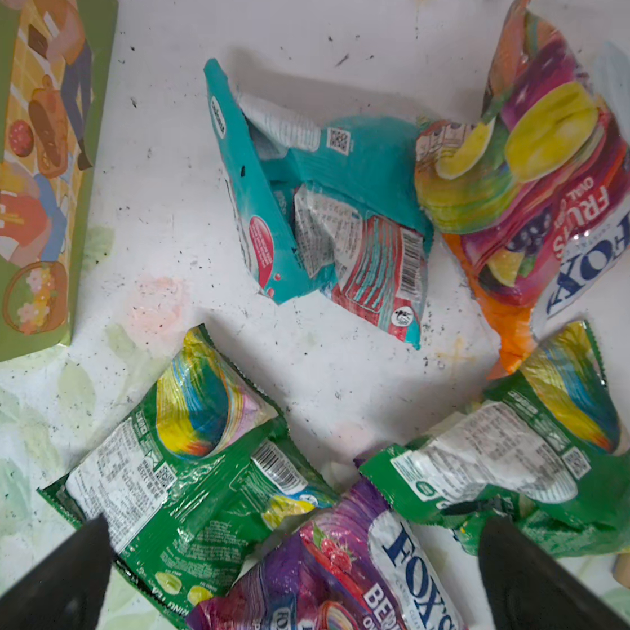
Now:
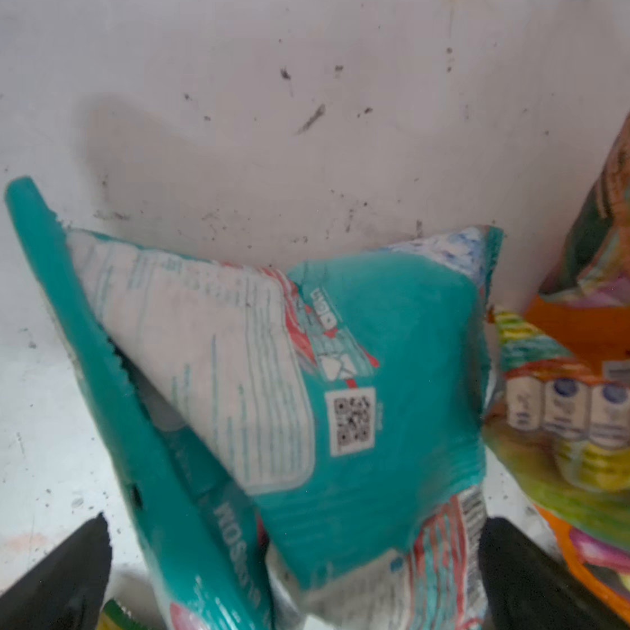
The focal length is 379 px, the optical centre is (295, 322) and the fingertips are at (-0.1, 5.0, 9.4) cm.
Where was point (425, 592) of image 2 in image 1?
[372, 247]
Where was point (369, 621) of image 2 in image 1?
[338, 229]
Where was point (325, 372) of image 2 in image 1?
[329, 124]
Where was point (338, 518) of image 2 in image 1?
[328, 169]
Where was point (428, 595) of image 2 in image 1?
[374, 250]
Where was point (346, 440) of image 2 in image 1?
[334, 144]
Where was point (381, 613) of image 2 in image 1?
[344, 230]
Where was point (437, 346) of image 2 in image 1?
[388, 138]
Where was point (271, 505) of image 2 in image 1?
[299, 151]
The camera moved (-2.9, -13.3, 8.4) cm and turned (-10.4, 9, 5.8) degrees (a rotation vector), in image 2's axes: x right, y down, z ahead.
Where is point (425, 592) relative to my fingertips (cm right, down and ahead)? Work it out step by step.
Match in image 1: (372, 247)
Lens distortion: small
Without the rotation = (372, 247) rotated by (10.4, -9, -5.8) degrees = (302, 169)
Parallax in y = 169 - 592 = -423 px
Pixels from centre = 169 - 322 = -153 px
Depth = (focal length × move down - pixels from centre × move ahead) / parallax = (379 × (-13.3) - (-153) × 8.4) / (-423) = (-5040.7 - (-1285.2)) / (-423) = -3755.5 / (-423) = 8.9 cm
Right of the camera ≈ 3.1 cm
Down from the camera ≈ 5.9 cm
From the fingertips = (right, down, depth) - fingertips = (3.1, 5.9, 8.9) - (-0.1, 5.0, 9.4) = (3.2, 0.9, -0.5) cm
Would closing now pinch that exact spot? maybe
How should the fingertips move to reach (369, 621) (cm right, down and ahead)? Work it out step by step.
Match in image 1: (338, 229)
Lens distortion: small
Without the rotation = (338, 229) rotated by (10.4, -9, -5.8) degrees = (265, 151)
Parallax in y = 151 - 621 = -470 px
Pixels from centre = 151 - 322 = -171 px
Depth = (focal length × move down - pixels from centre × move ahead) / parallax = (379 × (-13.3) - (-171) × 8.4) / (-470) = (-5040.7 - (-1436.4)) / (-470) = -3604.3 / (-470) = 7.7 cm
Right of the camera ≈ 1.5 cm
Down from the camera ≈ 5.6 cm
From the fingertips = (right, down, depth) - fingertips = (1.5, 5.6, 7.7) - (-0.1, 5.0, 9.4) = (1.6, 0.6, -1.7) cm
Would closing now pinch that exact spot? yes
